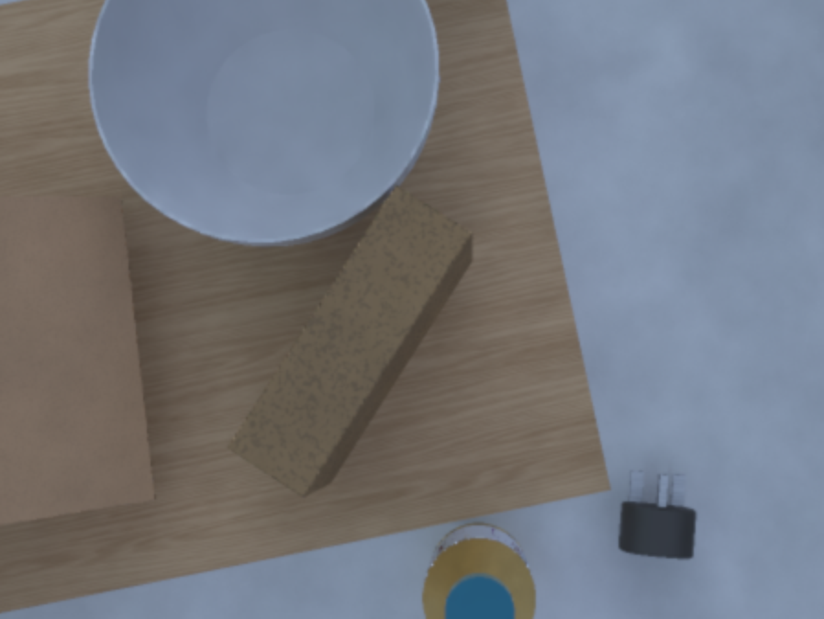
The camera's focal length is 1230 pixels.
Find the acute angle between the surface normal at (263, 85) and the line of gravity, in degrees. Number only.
0
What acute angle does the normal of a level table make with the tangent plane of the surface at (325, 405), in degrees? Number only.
90
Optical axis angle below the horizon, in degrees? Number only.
85
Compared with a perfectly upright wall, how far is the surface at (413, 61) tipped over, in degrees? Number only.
26
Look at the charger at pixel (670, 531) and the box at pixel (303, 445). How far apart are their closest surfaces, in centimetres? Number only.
13.0
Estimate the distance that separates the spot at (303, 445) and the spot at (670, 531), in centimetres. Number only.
19.5
